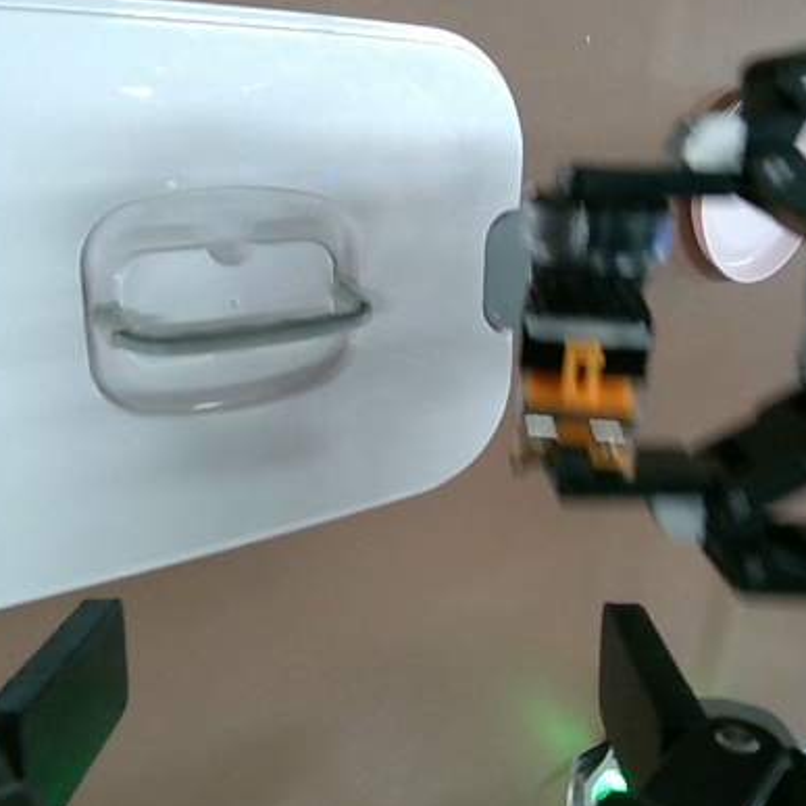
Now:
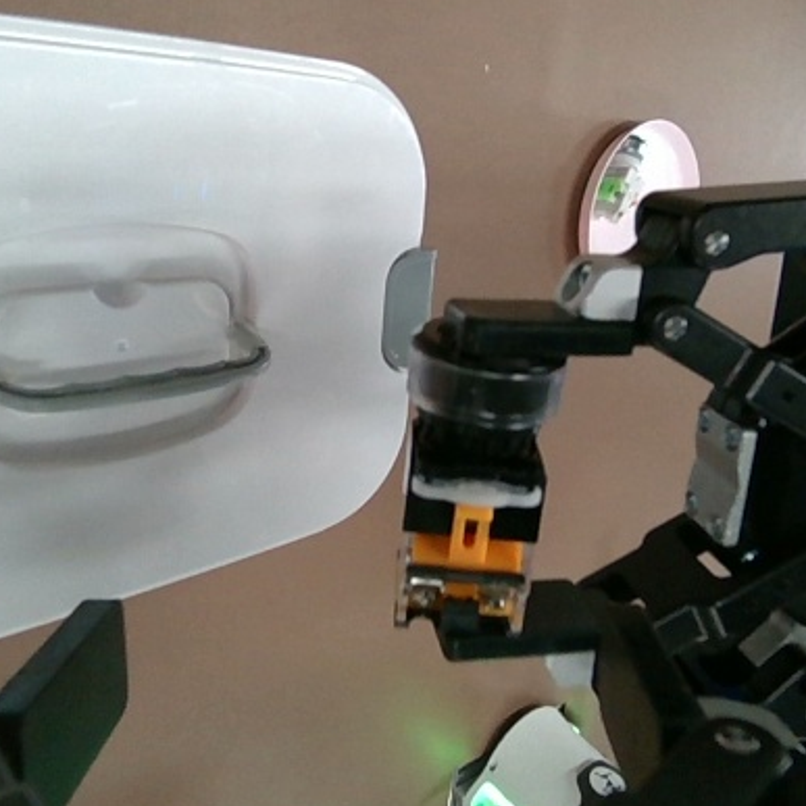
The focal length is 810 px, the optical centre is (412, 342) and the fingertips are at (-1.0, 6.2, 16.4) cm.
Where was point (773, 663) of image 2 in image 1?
out of view
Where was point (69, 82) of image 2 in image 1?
[185, 54]
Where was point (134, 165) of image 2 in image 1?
[243, 131]
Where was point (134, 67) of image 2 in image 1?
[244, 39]
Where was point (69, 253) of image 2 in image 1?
[186, 214]
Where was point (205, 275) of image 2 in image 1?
[309, 236]
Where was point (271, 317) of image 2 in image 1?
[373, 276]
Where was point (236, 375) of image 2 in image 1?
[340, 328]
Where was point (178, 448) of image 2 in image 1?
[289, 401]
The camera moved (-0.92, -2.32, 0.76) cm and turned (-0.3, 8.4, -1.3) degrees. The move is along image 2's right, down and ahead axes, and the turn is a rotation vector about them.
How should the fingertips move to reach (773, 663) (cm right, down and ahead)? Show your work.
Match in image 1: out of view, so can't triangulate
Depth ≈ 21.0 cm
Right of the camera ≈ 9.5 cm
Down from the camera ≈ 8.4 cm
From the fingertips = (right, down, depth) - fingertips = (9.5, 8.4, 21.0) - (-1.0, 6.2, 16.4) = (10.5, 2.2, 4.6) cm
Between the fingers? no
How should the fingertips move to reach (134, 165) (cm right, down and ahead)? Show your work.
Match in image 1: (243, 131)
Lens distortion: small
Corrected for the turn = (243, 131) rotated by (0.3, -8.4, 1.3) degrees = (119, 112)
Disparity in y = 112 - 165 = -53 px
Pixels from centre = 112 - 342 = -230 px
Depth = (focal length · move down - pixels from centre · move ahead) / disparity = (810 · (-2.32) - (-230) · 0.76) / (-53) = (-1879.2 - (-174.8)) / (-53) = -1704.4 / (-53) = 32.2 cm
Right of the camera = (x - centre x) · depth / focal length = (134 - 412) · 32.2 / 810 = -11.1 cm
Down from the camera = (y - centre y) · depth / focal length = (165 - 342) · 32.2 / 810 = -7.0 cm
From the fingertips = (right, down, depth) - fingertips = (-11.1, -7.0, 32.2) - (-1.0, 6.2, 16.4) = (-10.1, -13.2, 15.8) cm
Between the fingers? no
